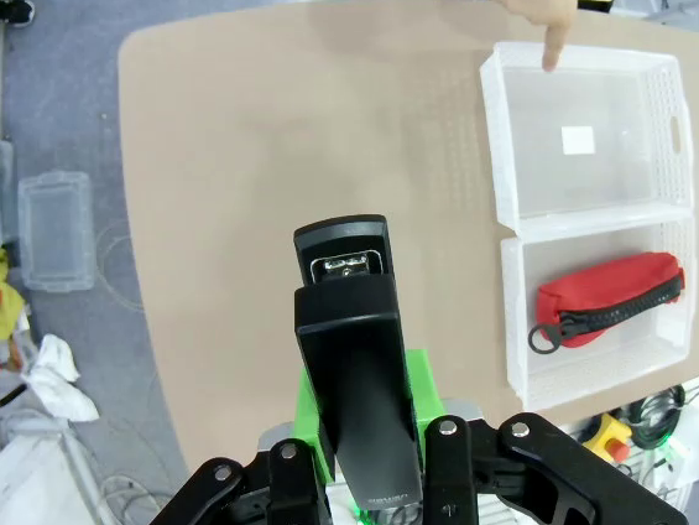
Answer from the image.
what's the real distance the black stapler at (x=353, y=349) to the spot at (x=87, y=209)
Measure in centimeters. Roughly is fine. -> 128
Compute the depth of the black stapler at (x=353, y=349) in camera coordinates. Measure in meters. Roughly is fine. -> 0.11
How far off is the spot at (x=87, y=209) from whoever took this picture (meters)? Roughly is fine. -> 1.13
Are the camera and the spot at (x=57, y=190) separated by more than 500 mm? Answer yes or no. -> Yes.
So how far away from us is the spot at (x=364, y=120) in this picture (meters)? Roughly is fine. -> 0.49
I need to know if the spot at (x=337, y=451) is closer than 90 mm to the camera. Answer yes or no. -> No.
